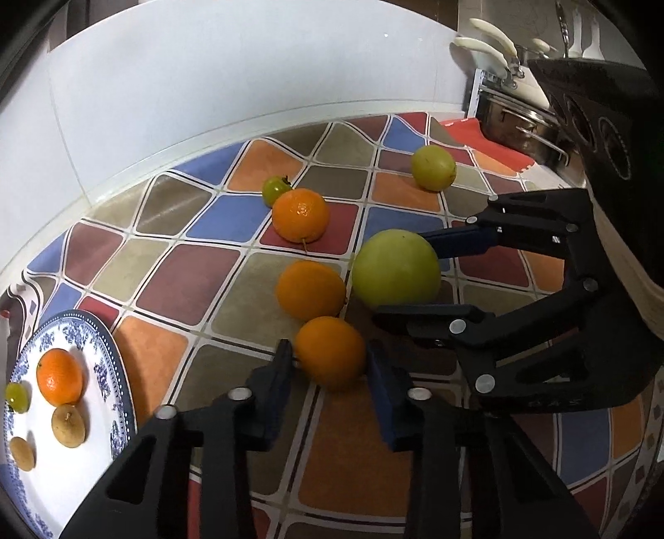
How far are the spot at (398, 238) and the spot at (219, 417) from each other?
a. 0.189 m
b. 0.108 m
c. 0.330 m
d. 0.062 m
b
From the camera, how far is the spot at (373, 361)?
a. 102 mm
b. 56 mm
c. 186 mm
a
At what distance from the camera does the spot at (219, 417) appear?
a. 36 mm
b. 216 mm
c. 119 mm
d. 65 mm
d
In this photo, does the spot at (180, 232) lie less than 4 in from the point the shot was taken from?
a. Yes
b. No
b
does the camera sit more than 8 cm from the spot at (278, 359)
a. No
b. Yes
b
